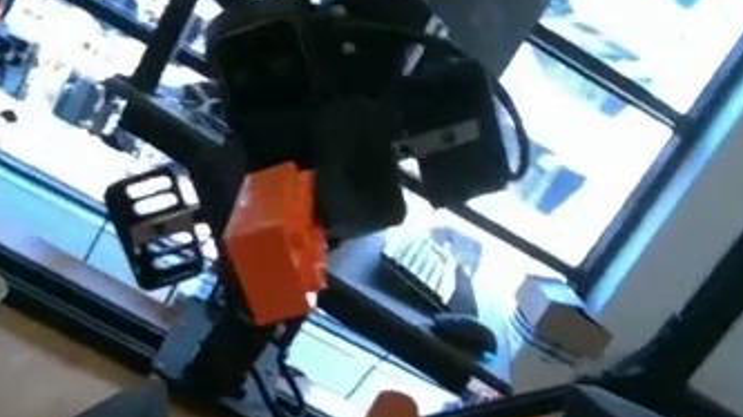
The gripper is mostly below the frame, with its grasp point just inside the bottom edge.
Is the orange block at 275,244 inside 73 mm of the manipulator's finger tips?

nope

